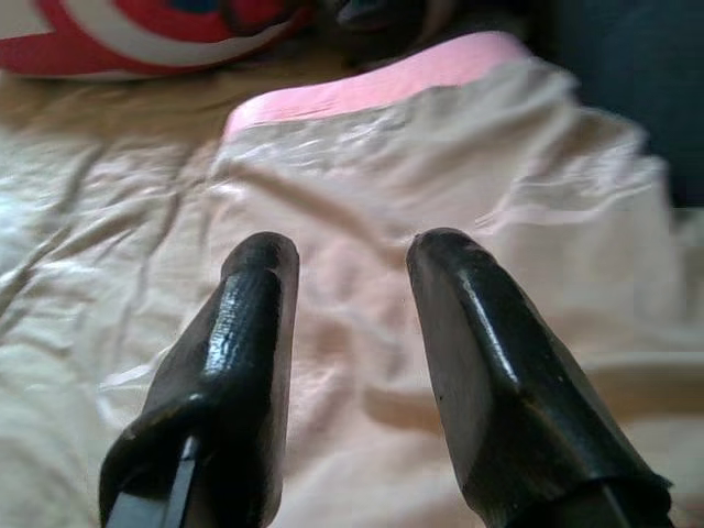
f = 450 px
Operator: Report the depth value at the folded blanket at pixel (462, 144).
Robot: Roughly 36.1 centimetres.
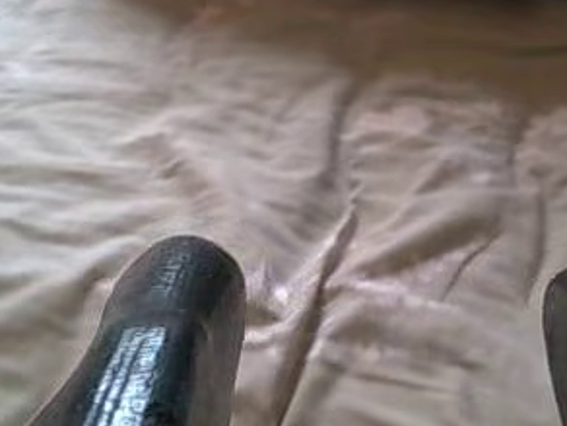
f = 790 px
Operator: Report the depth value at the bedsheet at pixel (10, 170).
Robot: Roughly 57.0 centimetres.
